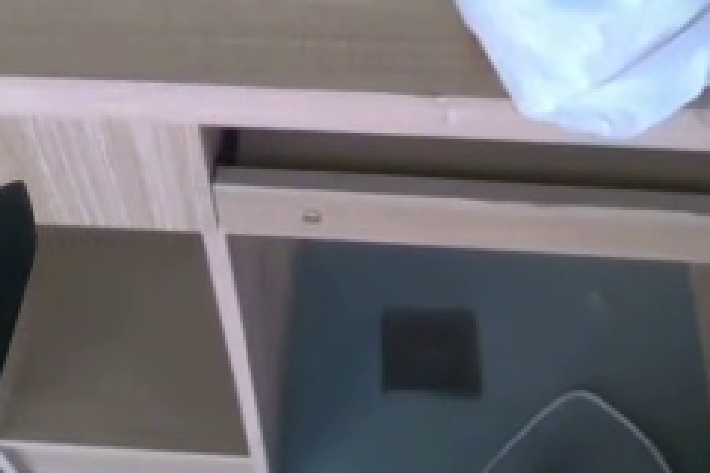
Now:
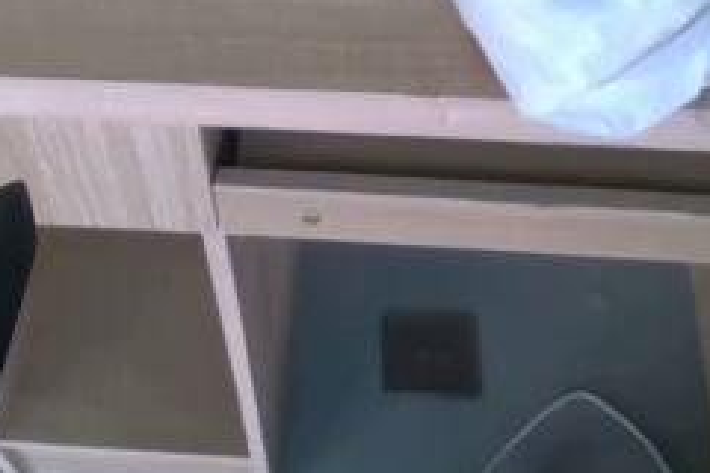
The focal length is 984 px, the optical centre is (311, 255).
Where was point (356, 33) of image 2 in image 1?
[357, 33]
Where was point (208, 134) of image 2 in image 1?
[208, 133]
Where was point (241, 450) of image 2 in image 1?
[241, 449]
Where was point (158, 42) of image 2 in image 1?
[158, 42]
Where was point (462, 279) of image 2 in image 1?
[462, 278]
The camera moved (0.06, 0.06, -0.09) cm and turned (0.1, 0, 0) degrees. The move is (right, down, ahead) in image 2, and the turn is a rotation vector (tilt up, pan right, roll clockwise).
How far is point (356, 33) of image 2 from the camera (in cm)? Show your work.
Match in image 1: (357, 33)
Lens distortion: small
Corrected for the turn = (357, 33) rotated by (-0.1, 0, 0) degrees = (357, 35)
Parallax in y = 35 - 33 = 2 px, too small to triangulate
Depth ≈ 46.5 cm
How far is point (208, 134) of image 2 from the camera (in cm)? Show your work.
Match in image 1: (208, 133)
Lens distortion: small
Corrected for the turn = (208, 133) rotated by (-0.1, 0, 0) degrees = (208, 135)
Parallax in y = 135 - 134 = 1 px, too small to triangulate
Depth ≈ 51.1 cm
